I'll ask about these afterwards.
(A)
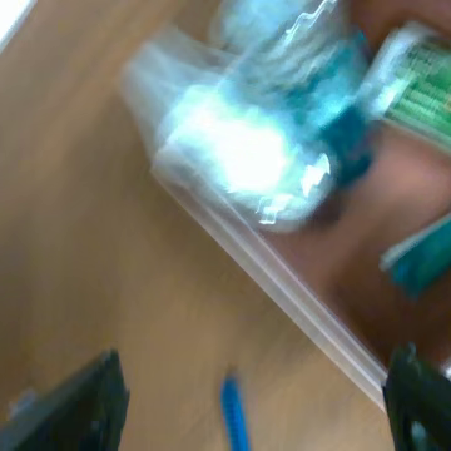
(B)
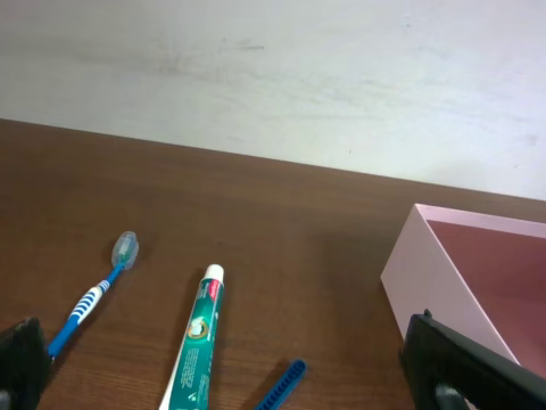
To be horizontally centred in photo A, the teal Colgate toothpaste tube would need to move left.
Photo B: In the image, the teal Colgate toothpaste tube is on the left.
